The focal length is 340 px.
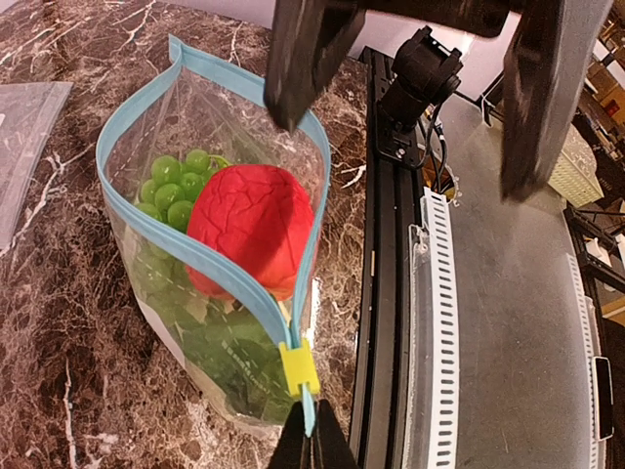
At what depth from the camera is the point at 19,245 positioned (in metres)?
0.227

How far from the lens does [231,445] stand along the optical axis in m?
0.223

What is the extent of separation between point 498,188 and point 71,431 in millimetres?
649

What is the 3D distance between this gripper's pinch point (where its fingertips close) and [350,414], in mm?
204

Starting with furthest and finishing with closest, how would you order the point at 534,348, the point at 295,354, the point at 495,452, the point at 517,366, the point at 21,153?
the point at 534,348 → the point at 517,366 → the point at 495,452 → the point at 21,153 → the point at 295,354

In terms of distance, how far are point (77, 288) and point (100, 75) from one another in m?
0.282

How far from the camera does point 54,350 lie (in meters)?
0.205

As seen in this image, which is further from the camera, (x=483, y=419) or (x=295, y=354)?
(x=483, y=419)

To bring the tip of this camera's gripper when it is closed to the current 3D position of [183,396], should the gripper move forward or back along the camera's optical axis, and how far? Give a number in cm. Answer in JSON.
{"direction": "forward", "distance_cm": 13.6}

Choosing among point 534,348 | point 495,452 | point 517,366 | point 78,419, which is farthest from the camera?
point 534,348

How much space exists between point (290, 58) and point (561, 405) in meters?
0.550

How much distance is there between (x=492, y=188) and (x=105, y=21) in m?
0.698

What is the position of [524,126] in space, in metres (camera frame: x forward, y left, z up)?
(0.062, -0.050, 0.025)

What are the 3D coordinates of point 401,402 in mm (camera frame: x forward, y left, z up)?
(283, -93, -157)

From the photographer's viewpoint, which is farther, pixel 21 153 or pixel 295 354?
pixel 21 153

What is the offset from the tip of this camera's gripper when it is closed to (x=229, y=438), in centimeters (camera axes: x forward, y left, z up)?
(13.2, 6.0, -10.3)

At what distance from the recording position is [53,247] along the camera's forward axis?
0.788 ft

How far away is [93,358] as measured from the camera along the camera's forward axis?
0.216 meters

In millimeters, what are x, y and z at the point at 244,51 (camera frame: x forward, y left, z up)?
(451, 90, 280)

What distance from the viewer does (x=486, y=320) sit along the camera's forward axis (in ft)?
1.188

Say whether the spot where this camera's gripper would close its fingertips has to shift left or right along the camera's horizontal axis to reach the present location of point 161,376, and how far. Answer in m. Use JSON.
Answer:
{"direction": "left", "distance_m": 0.113}

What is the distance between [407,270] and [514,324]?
7.32 inches

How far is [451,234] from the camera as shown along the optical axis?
0.407m

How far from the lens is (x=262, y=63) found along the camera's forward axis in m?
0.449

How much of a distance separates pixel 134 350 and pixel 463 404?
325mm

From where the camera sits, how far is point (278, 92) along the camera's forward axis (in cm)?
6.2

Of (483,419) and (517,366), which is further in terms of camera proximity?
(517,366)
